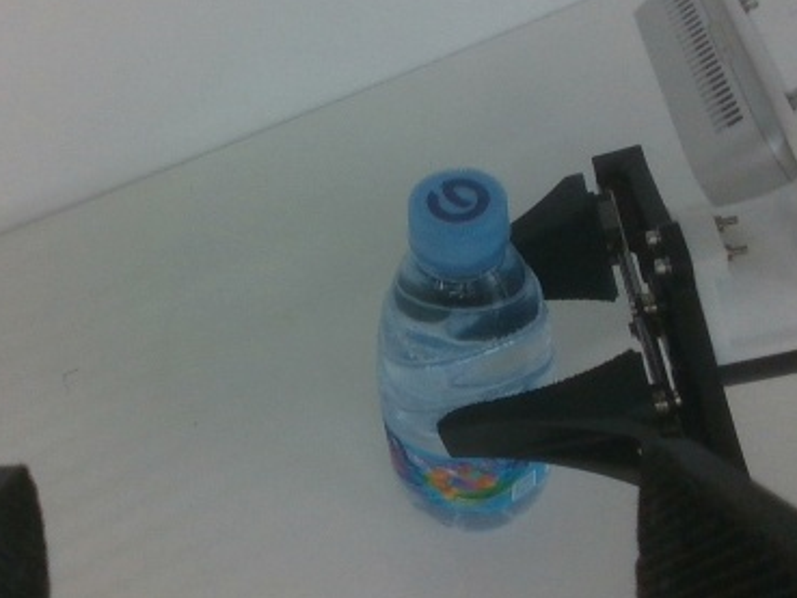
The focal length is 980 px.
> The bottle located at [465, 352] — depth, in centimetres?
Approx. 32.2 centimetres.
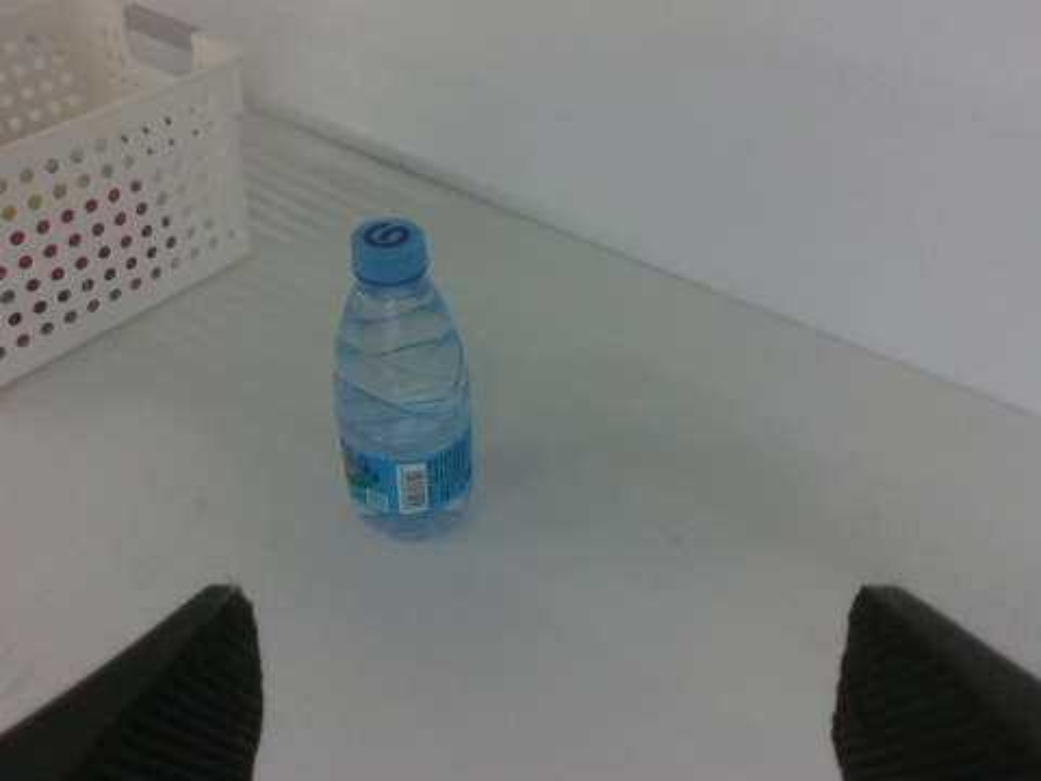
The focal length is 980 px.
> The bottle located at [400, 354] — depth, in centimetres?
Approx. 42.0 centimetres.
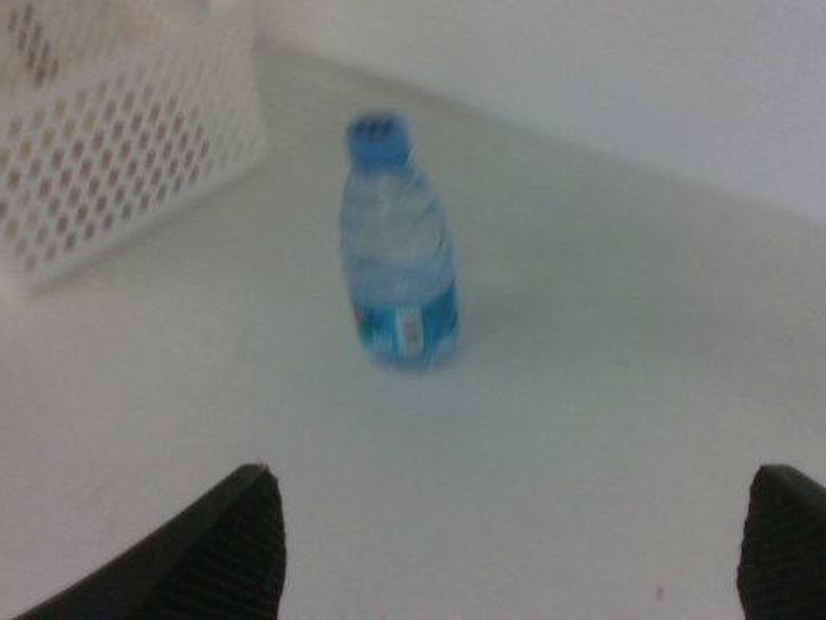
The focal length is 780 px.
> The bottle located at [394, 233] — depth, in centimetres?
Approx. 41.2 centimetres.
